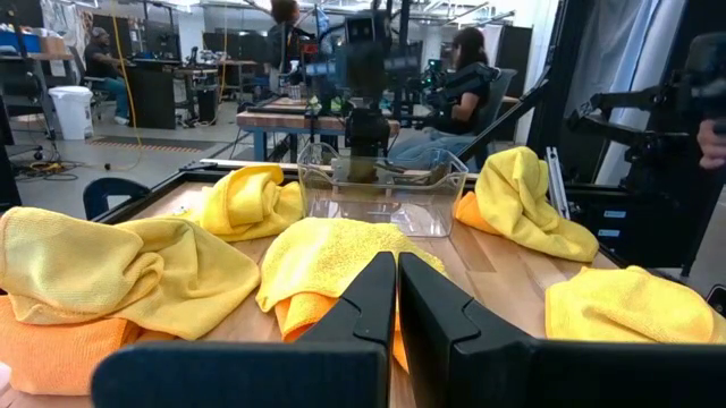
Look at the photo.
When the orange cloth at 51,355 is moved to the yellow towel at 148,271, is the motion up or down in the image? Up.
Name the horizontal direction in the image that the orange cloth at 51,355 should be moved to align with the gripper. Right.
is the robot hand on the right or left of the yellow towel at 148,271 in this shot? Right.
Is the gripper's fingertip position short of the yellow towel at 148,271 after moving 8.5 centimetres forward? Yep.
